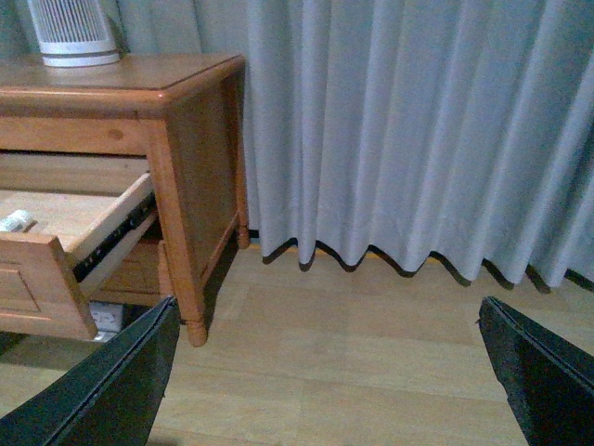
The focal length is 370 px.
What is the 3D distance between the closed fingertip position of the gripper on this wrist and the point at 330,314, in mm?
776

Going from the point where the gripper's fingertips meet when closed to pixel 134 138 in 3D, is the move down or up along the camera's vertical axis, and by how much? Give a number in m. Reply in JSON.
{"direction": "up", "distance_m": 0.141}

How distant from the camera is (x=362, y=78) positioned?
0.744 meters

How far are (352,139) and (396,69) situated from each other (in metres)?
0.167

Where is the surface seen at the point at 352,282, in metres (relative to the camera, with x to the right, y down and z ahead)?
(0.141, 0.143, 0.953)

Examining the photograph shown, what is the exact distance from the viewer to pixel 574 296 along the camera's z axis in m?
0.900

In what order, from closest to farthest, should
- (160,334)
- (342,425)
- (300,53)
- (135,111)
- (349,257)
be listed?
(160,334) → (135,111) → (342,425) → (300,53) → (349,257)

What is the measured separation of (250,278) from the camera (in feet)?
3.172

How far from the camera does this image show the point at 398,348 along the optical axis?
30.17 inches

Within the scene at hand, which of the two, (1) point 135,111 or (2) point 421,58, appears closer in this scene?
(1) point 135,111

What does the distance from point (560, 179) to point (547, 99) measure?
16.6 cm

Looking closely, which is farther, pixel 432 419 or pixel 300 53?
pixel 300 53

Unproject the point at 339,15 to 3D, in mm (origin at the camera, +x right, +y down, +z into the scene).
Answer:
(79, -401, 694)

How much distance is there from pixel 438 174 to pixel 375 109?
0.202m

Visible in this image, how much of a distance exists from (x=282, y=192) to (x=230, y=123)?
0.210 m

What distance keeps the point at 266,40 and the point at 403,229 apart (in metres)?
0.523

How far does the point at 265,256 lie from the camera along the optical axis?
1013 mm

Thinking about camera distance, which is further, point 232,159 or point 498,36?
point 232,159

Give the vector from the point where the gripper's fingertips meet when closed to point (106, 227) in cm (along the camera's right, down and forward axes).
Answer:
(-23.9, -2.3, 34.4)

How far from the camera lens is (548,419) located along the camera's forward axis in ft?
0.252

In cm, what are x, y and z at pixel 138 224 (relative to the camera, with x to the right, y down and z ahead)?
(-22.6, -0.4, 52.6)

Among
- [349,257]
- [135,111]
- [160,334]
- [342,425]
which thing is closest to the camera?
[160,334]

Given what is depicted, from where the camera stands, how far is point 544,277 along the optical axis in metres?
0.869

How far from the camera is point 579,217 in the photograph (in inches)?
29.95

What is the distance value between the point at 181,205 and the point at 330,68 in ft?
1.389

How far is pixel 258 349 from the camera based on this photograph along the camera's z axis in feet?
2.502

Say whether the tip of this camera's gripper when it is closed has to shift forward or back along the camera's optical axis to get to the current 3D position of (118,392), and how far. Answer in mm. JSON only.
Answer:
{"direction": "back", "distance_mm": 28}
